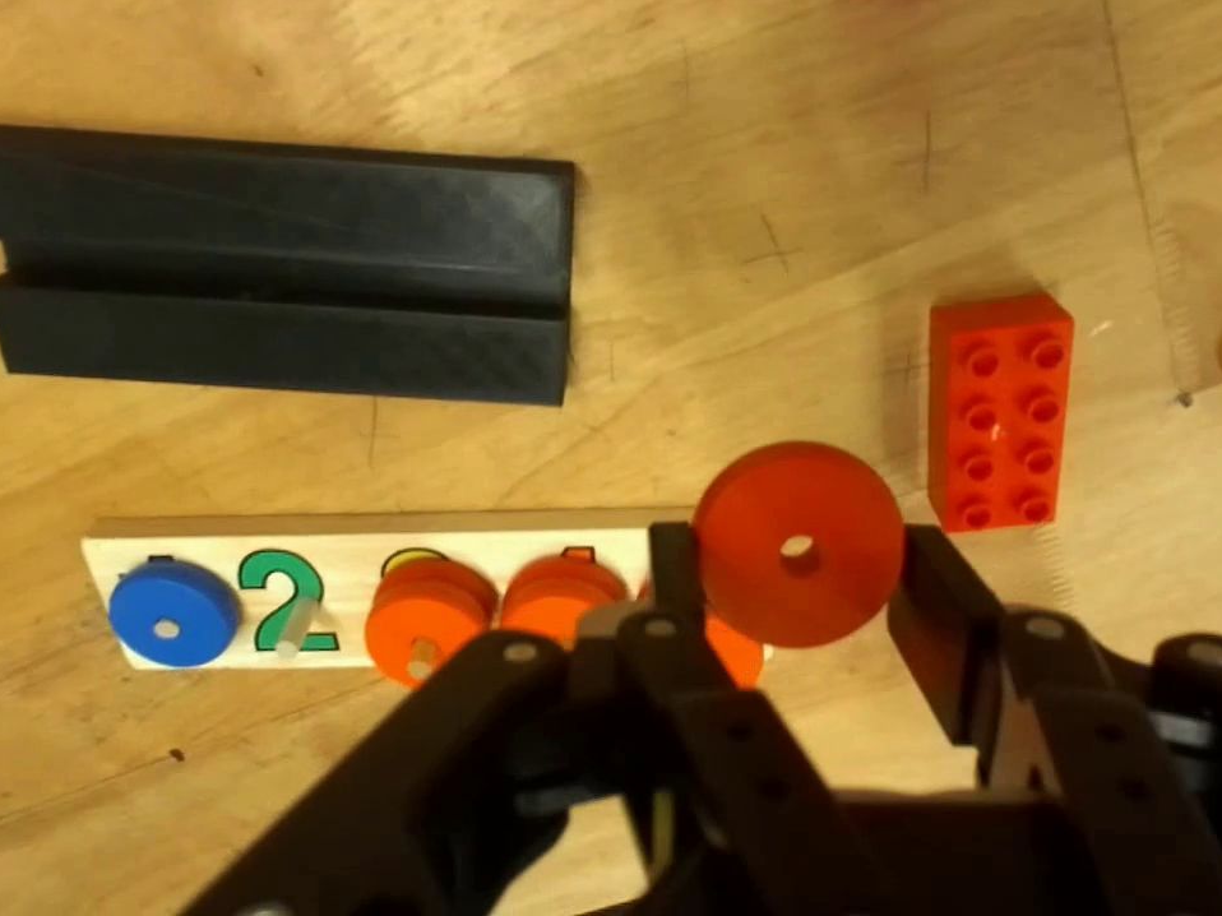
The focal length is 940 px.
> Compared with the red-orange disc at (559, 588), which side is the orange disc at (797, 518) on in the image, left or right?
right
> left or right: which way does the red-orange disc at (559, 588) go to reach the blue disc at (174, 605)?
left
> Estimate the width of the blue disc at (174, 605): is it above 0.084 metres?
nope
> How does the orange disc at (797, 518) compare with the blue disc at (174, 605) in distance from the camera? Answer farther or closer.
closer
